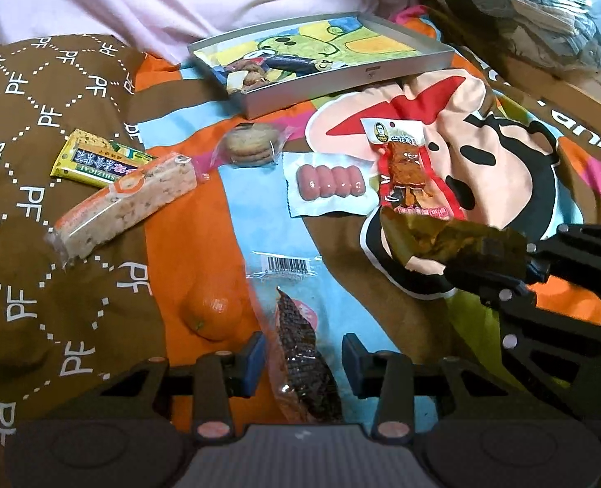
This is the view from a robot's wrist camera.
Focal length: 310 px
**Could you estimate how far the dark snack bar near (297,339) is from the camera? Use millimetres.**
143 mm.

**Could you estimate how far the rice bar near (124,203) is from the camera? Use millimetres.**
200 mm.

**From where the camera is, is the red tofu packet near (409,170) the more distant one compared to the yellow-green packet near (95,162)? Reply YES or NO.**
YES.

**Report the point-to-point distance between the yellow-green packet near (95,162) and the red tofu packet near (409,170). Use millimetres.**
310 mm.

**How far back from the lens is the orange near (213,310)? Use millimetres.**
170 mm.

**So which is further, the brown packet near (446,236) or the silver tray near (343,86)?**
The silver tray.

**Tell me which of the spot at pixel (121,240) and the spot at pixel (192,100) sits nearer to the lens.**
The spot at pixel (121,240).

